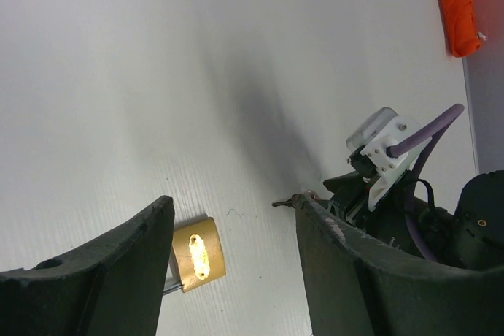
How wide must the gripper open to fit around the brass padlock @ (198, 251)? 4.9 cm
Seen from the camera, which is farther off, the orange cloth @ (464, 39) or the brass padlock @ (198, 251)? the orange cloth
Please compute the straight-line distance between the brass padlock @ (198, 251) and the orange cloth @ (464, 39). 55.2 cm
